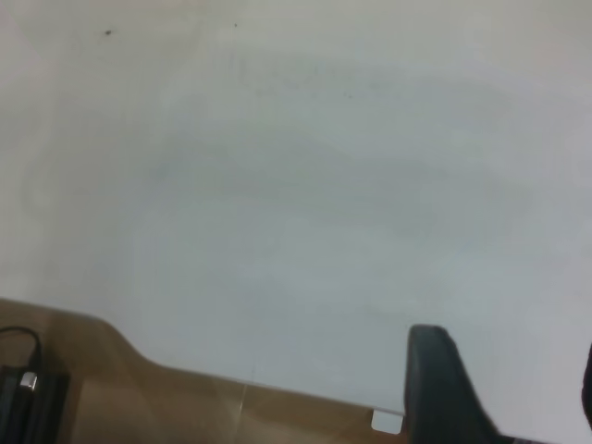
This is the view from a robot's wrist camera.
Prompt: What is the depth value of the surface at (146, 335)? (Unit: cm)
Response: 41.4

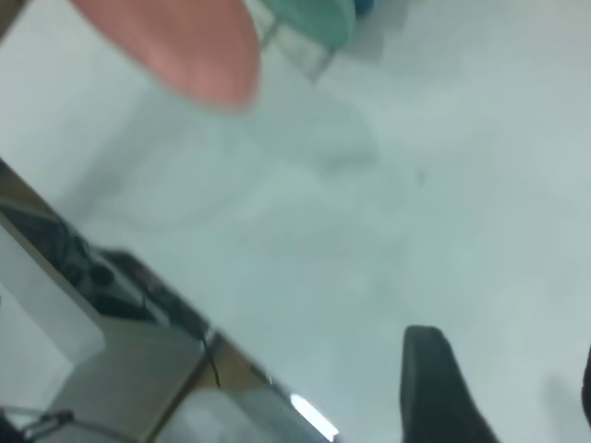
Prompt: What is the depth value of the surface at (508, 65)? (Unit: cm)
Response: 51.6

